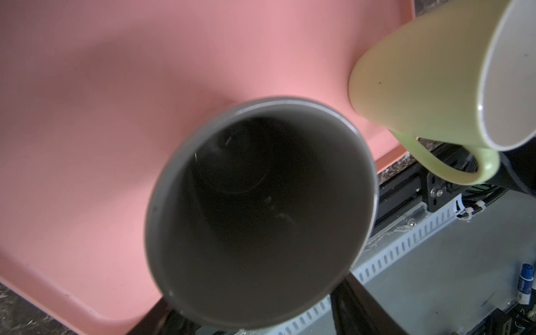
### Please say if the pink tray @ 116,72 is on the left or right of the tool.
My answer: left.

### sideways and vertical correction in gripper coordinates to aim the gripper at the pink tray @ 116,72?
You'd move 100 millimeters to the left and 85 millimeters up.

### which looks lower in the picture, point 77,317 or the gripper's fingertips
Point 77,317 is lower in the picture.

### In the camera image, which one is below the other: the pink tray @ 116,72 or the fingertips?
The fingertips appear below the pink tray @ 116,72 in the camera image.

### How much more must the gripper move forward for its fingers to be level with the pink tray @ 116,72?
82 millimeters more.

